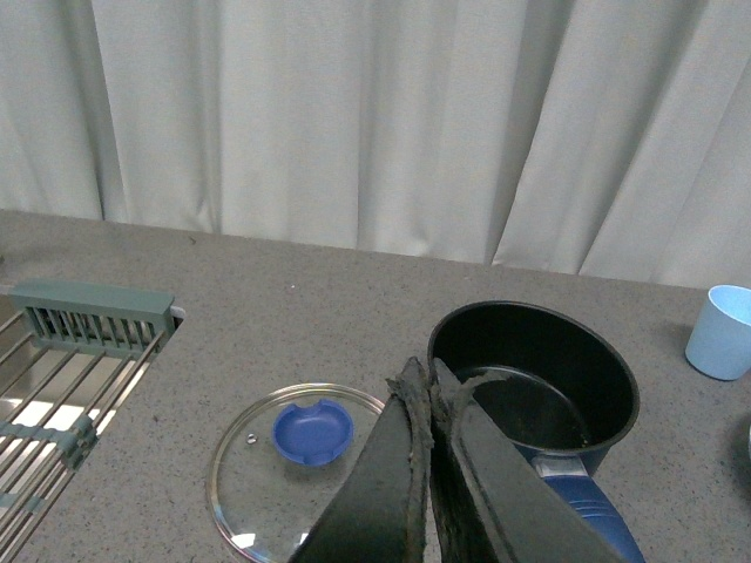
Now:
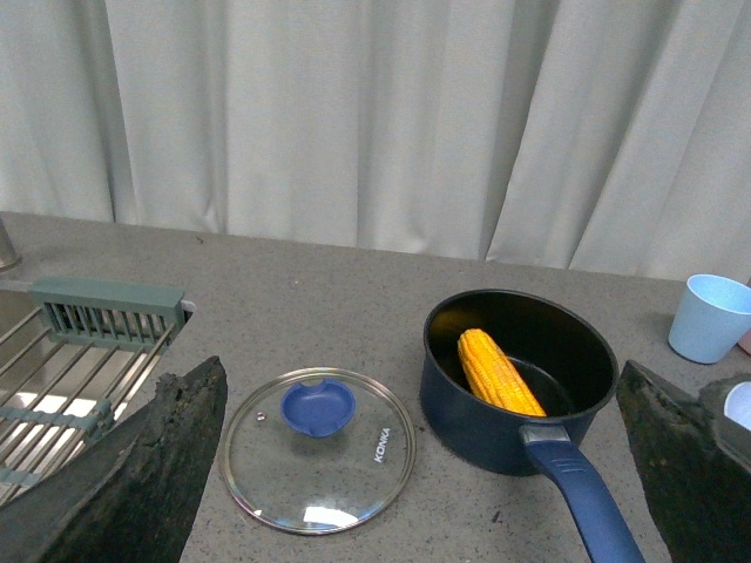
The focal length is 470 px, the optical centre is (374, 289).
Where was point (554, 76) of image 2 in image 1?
[570, 71]
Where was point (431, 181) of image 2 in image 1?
[436, 181]
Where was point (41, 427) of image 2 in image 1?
[20, 441]
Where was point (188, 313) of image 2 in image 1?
[178, 320]
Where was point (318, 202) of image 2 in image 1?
[317, 202]
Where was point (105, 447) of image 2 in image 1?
on the gripper
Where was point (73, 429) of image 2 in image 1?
[53, 445]
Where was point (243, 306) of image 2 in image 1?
[236, 313]
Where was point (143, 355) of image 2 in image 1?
[132, 362]
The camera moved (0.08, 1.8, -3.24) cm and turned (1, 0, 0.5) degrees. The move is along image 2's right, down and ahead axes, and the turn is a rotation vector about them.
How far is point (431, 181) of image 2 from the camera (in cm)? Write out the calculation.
Match in image 1: (436, 181)
Lens distortion: small
Without the rotation = (436, 181) rotated by (-1, 0, -0.5) degrees = (435, 189)
Parallax in y = 189 - 181 = 8 px, too small to triangulate
Depth by eye ≈ 65.1 cm
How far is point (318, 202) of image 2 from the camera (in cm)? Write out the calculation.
Match in image 1: (317, 202)
Lens distortion: small
Without the rotation = (317, 202) rotated by (-1, 0, -0.5) degrees = (316, 211)
Parallax in y = 211 - 202 = 9 px, too small to triangulate
Depth by eye ≈ 68.3 cm
